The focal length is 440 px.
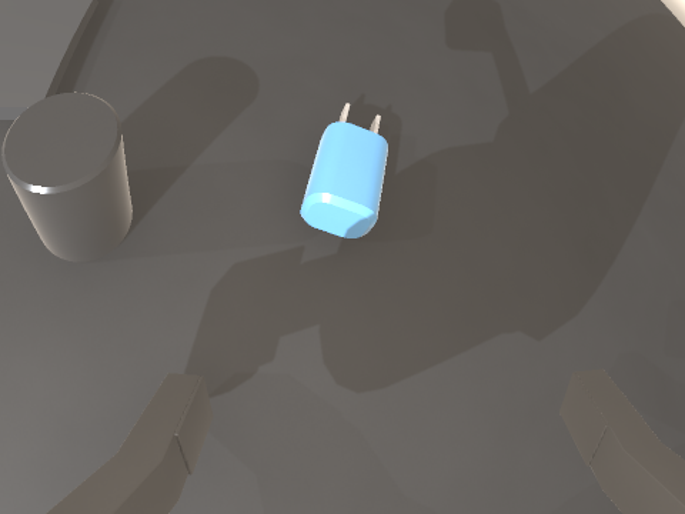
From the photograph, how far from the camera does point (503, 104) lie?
22.2 cm

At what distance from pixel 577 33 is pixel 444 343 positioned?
34.8 centimetres

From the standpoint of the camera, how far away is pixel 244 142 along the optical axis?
15.4 cm

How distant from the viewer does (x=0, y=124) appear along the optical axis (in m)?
0.12

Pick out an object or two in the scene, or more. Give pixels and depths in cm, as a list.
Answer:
- cylinder (72, 174): 8.6 cm
- plug (346, 179): 13.6 cm

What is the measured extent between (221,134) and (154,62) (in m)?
0.05

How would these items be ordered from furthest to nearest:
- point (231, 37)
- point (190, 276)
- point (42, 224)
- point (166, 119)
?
point (231, 37) > point (166, 119) > point (190, 276) > point (42, 224)

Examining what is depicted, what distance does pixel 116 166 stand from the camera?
96 mm

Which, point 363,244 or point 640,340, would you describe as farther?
point 640,340

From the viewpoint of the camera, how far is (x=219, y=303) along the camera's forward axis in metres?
0.13

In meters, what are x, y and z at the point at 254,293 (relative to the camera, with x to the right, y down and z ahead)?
(-0.027, 0.011, 0.132)

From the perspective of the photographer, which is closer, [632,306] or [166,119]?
[166,119]

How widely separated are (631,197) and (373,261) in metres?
0.19

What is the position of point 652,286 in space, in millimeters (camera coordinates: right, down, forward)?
(175, 16, 206)

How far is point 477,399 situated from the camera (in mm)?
141

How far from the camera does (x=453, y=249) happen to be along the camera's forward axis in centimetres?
16.5

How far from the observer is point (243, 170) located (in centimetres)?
14.9

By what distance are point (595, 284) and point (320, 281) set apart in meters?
0.14
